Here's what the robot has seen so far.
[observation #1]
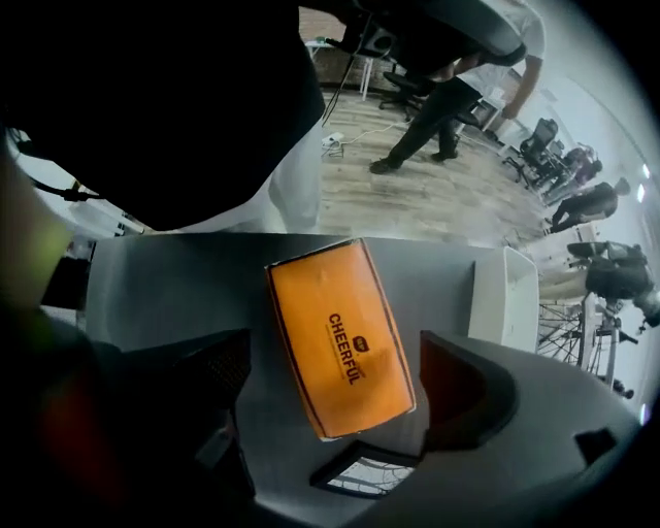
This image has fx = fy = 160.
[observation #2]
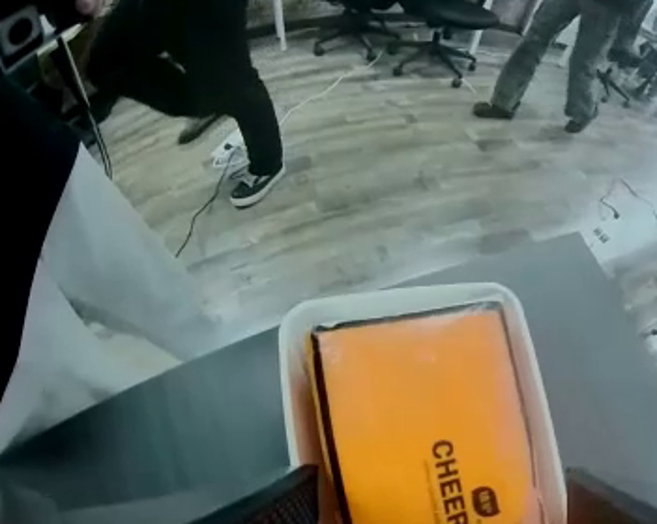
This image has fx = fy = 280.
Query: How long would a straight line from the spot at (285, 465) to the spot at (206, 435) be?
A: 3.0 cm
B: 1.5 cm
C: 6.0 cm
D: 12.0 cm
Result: C: 6.0 cm
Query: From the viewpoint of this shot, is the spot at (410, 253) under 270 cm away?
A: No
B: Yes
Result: B: Yes
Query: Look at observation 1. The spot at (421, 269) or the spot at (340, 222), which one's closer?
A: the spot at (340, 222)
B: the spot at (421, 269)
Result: B: the spot at (421, 269)
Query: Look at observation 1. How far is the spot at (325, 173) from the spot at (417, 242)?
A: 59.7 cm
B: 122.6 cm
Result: B: 122.6 cm
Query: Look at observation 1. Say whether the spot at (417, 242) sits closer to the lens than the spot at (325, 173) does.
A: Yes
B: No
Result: A: Yes
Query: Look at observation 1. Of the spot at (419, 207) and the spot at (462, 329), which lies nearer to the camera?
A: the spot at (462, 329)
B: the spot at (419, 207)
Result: A: the spot at (462, 329)
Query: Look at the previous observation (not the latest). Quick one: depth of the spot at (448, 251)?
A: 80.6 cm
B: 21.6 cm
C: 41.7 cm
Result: B: 21.6 cm
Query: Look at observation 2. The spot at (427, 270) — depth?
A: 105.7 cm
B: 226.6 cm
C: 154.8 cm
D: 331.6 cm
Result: A: 105.7 cm
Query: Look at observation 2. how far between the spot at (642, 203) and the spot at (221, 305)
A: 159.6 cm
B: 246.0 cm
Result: B: 246.0 cm
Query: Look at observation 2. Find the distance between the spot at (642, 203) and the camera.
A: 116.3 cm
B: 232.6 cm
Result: A: 116.3 cm
